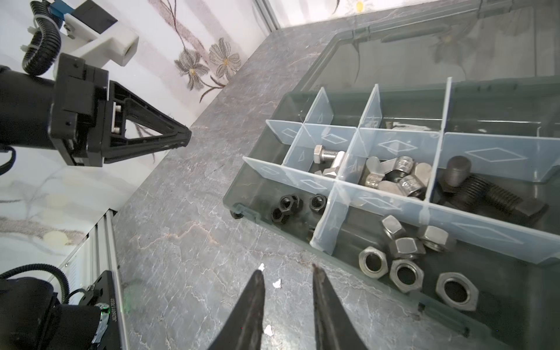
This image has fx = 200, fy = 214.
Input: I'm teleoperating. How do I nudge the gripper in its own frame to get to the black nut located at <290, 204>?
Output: right: 0.7 centimetres; down: 6.0 centimetres; forward: 13.7 centimetres
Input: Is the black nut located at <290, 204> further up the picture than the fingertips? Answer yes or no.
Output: yes
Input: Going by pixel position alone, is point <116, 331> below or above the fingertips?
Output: below
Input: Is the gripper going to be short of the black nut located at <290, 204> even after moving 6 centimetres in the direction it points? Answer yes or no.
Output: yes
